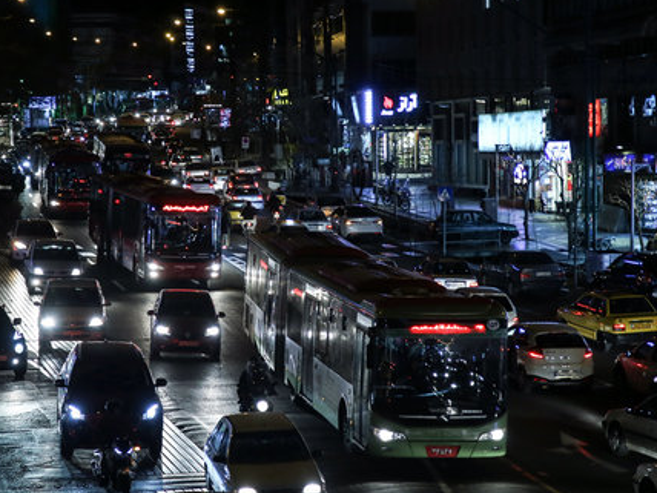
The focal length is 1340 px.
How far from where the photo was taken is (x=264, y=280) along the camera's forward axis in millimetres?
30381

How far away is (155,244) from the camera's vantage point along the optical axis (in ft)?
139

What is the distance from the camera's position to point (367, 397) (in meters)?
20.3

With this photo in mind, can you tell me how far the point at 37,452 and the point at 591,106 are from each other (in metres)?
31.7

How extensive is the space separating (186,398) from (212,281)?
19205 millimetres

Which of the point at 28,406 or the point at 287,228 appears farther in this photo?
the point at 287,228

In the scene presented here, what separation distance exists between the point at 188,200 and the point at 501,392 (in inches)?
924

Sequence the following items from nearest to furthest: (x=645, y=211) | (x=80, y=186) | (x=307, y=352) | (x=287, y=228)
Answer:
(x=307, y=352)
(x=287, y=228)
(x=645, y=211)
(x=80, y=186)

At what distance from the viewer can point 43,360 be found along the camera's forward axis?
31841mm

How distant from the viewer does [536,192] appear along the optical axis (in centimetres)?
7679

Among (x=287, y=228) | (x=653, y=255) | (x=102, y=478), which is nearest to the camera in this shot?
(x=102, y=478)

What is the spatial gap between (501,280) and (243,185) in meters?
30.8

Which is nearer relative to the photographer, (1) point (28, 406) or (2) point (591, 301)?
(1) point (28, 406)

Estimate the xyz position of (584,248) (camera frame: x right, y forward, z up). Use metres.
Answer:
(9.36, 49.09, -0.06)

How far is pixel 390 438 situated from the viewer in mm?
20047

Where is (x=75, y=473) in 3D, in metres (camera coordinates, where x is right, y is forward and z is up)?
(-3.90, 20.78, -3.51)

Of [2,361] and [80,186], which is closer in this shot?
[2,361]

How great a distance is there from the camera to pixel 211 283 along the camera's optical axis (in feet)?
151

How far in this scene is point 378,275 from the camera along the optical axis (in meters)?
23.3

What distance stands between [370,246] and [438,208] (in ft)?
60.0

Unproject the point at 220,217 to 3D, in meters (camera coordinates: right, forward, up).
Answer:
(-3.45, 42.87, 0.93)

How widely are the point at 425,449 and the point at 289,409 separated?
6.38 metres

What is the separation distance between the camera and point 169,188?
44.0 meters
